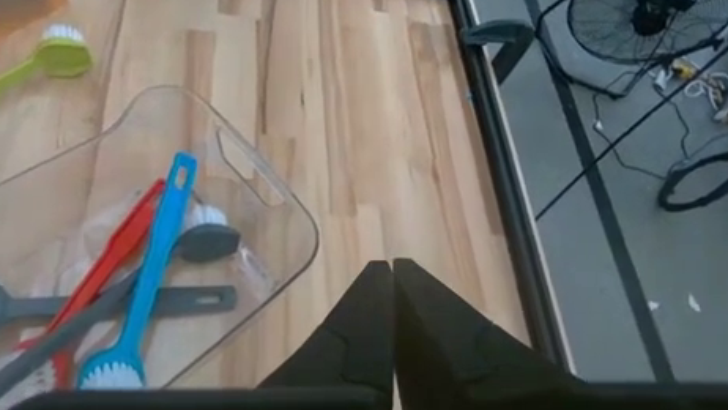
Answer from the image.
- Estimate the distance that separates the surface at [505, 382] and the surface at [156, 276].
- Around 13.3 inches, point to point.
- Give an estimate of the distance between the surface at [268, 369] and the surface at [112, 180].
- They're about 7.9 inches apart.
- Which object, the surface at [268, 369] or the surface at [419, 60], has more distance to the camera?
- It's the surface at [419, 60].
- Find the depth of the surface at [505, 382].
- Around 2.3 inches.
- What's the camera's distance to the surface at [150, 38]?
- Somewhere near 19.7 inches.
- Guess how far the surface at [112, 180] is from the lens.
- It's roughly 16.4 inches from the lens.
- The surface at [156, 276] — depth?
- I'd say 13.9 inches.
